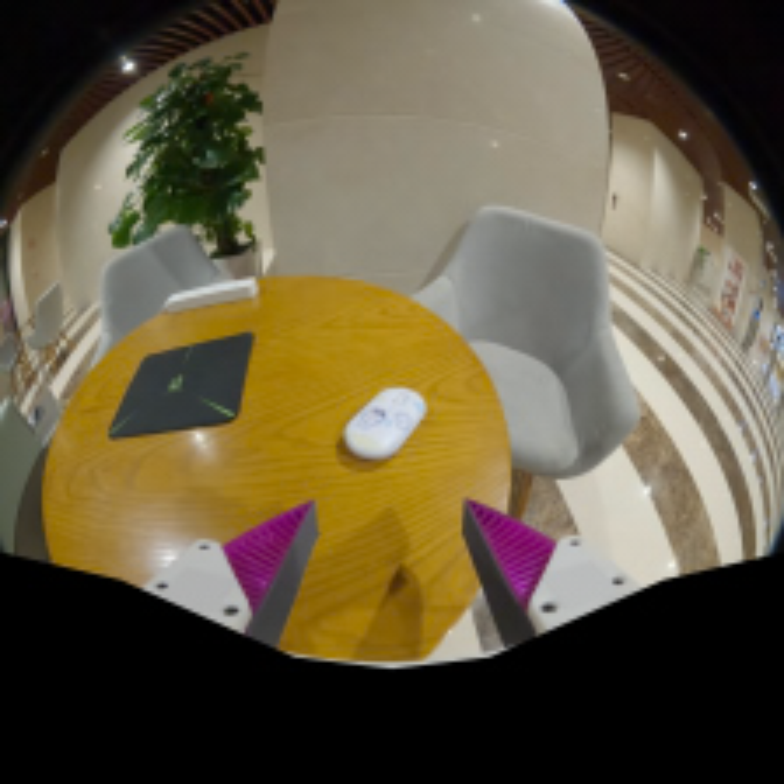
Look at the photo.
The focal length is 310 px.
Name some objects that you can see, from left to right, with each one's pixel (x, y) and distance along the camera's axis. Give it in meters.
black mouse pad: [190, 386]; 0.379 m
white computer mouse: [386, 421]; 0.318 m
grey armchair: [530, 295]; 0.938 m

